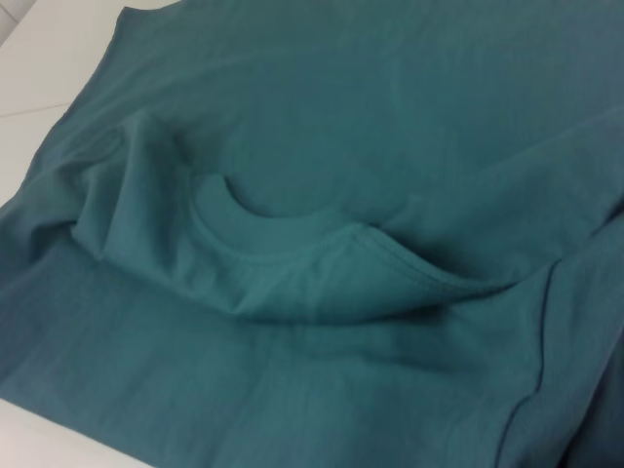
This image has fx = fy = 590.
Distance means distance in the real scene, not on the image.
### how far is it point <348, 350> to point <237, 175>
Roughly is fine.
170 millimeters

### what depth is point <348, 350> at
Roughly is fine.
270 millimeters

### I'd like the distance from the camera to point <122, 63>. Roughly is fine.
593 millimeters

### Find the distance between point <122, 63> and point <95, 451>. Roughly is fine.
409 millimeters

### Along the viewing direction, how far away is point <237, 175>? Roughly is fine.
394 millimeters

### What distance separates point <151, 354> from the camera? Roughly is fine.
330 millimeters

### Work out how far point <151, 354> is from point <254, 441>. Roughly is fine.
95 millimeters

